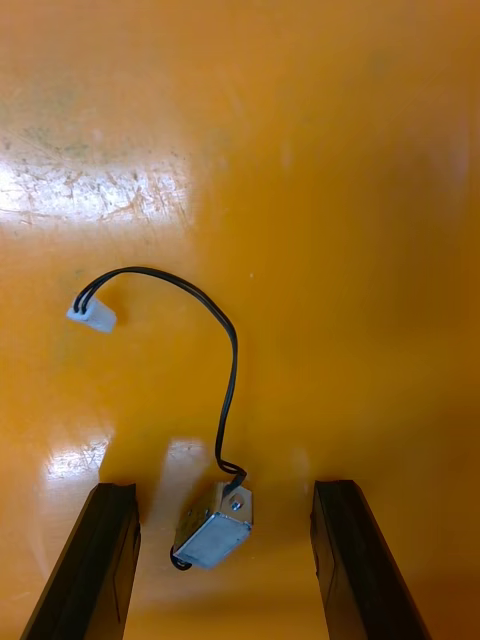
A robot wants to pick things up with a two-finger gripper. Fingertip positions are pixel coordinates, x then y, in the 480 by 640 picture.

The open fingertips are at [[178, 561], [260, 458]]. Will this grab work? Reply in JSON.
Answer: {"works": false, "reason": "slips"}

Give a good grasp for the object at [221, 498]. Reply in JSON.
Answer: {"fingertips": [[150, 494], [257, 552]]}

